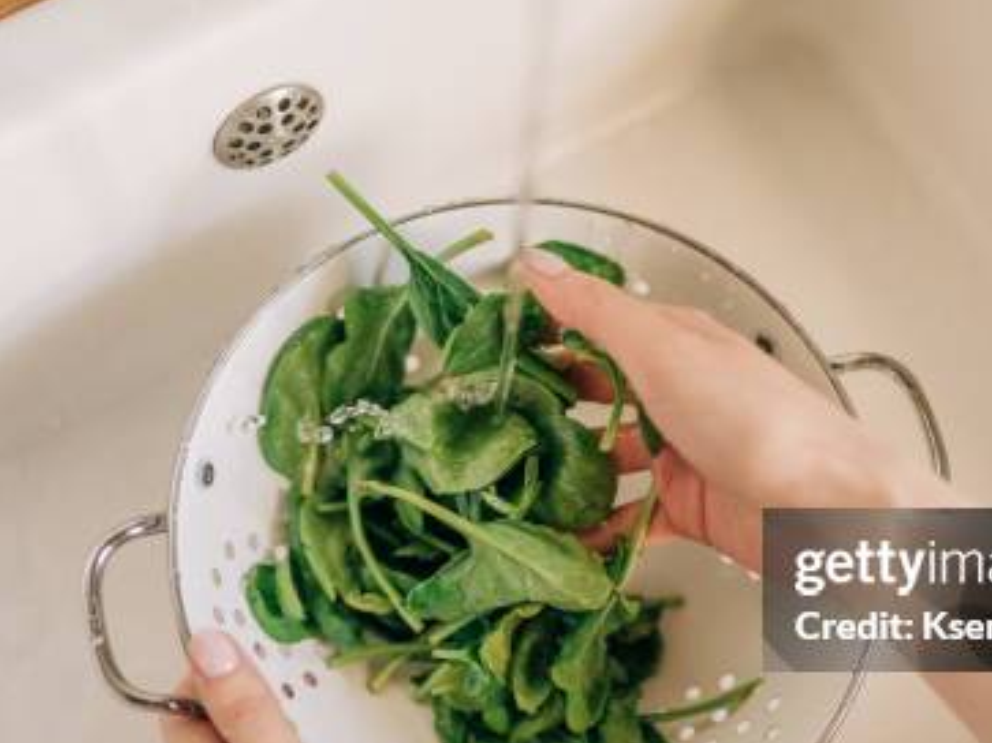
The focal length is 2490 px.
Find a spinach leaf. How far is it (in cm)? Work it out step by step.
Pixel: (504, 566)
Opposite edges: (364, 490), (610, 585)
Size in the image = √((610 − 364)² + (585 − 490)²) = 264 px
Real size ≈ 8.8 cm
Depth = focal length × real size ÷ size in the image = 2490 × 8.8 ÷ 264 = 83.0 cm
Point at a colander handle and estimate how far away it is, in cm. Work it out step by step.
Pixel: (99, 621)
Opposite edges: (107, 534), (143, 708)
Size in the image = √((143 − 107)² + (708 − 534)²) = 178 px
Real size ≈ 5.8 cm
Depth = focal length × real size ÷ size in the image = 2490 × 5.8 ÷ 178 = 81.1 cm
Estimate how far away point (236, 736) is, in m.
0.784
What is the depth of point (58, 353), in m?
0.915
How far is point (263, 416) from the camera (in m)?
0.857
